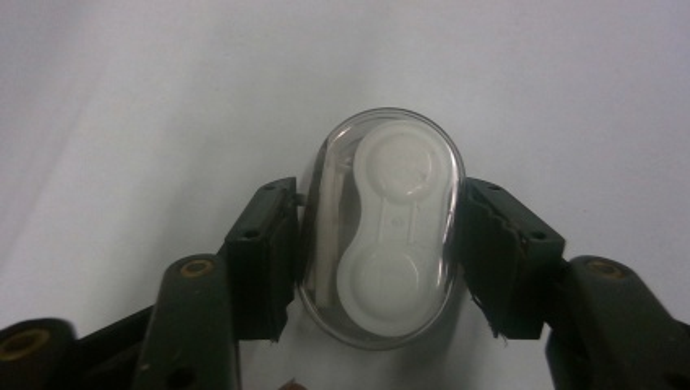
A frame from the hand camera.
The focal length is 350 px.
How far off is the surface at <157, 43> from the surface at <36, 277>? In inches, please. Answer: I'd say 3.3in.
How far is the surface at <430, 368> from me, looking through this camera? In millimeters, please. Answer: It's 98mm away.
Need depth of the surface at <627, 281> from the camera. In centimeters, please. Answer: The surface at <627, 281> sits about 6.3cm away.
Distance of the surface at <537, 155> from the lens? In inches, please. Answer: Estimated at 4.3in.
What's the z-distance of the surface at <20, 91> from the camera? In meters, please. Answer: Maybe 0.119m.
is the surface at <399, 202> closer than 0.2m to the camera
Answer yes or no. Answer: yes
